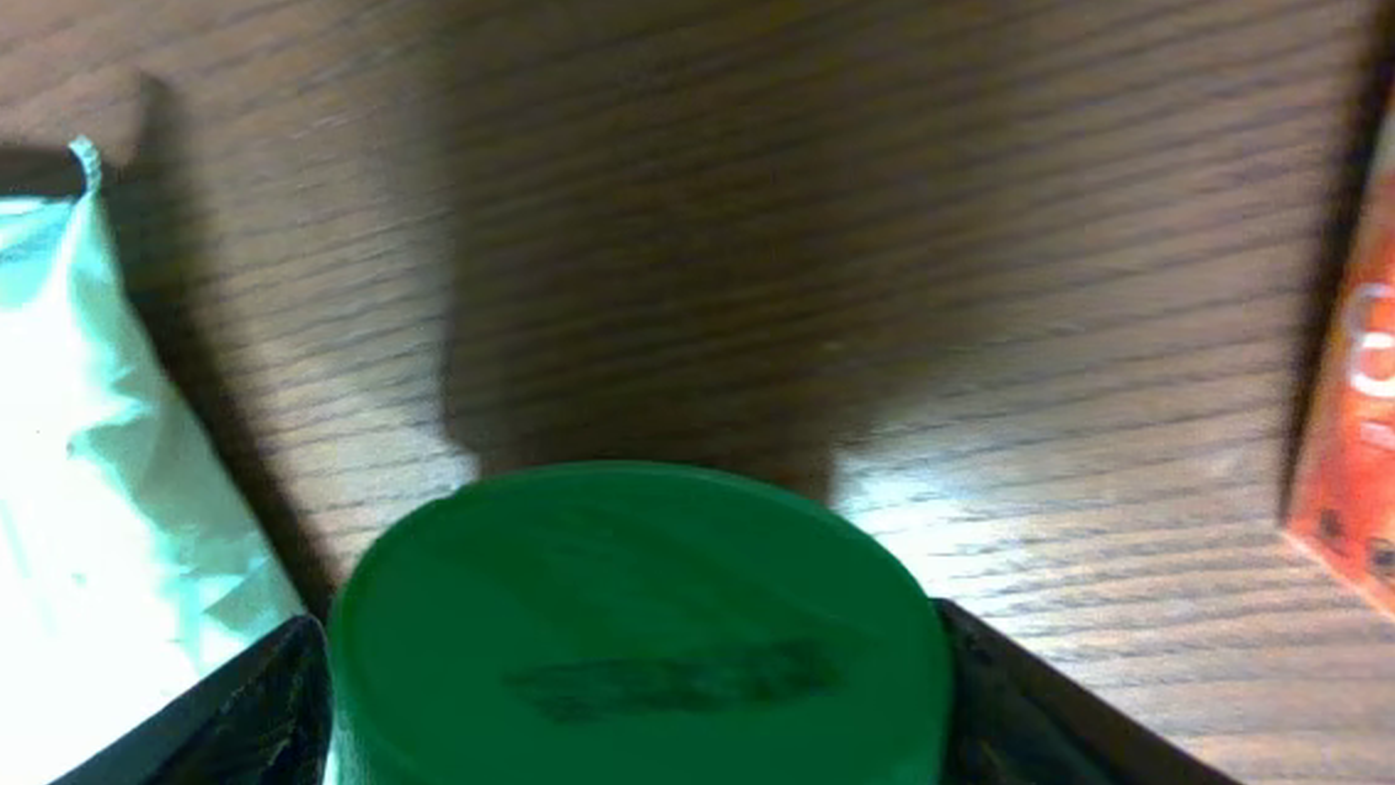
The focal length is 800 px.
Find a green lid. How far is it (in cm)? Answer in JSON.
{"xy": [643, 650], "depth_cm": 8.0}
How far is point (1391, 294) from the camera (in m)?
0.088
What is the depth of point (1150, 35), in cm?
9.4
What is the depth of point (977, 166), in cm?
10.1
